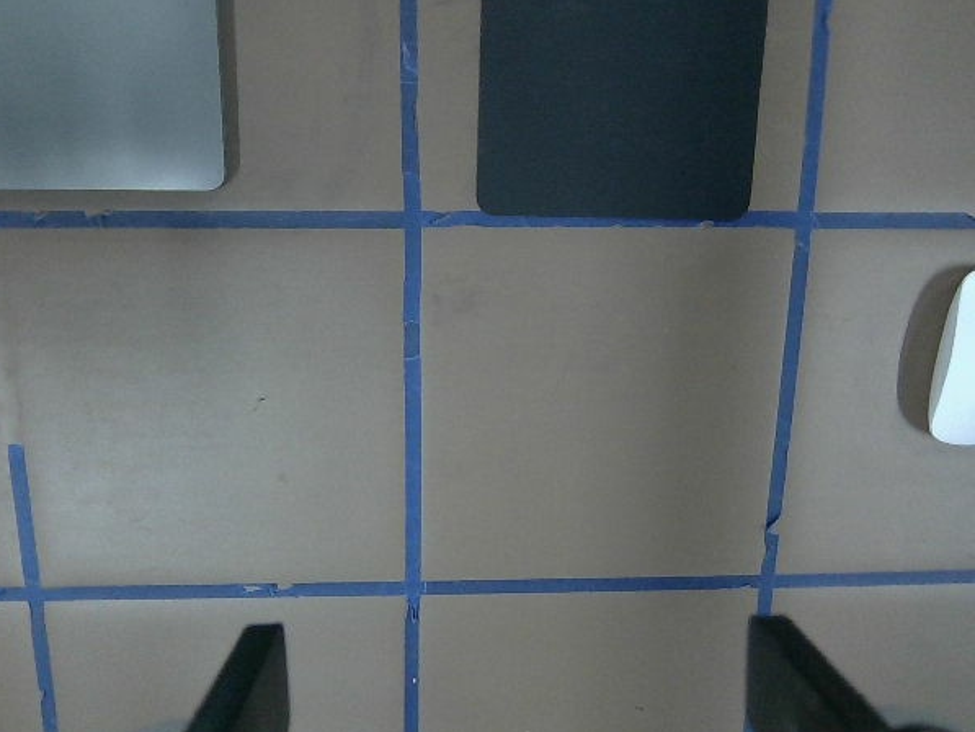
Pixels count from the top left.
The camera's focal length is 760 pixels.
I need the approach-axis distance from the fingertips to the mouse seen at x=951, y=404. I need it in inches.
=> 12.4
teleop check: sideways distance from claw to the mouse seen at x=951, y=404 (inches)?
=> right: 11.6
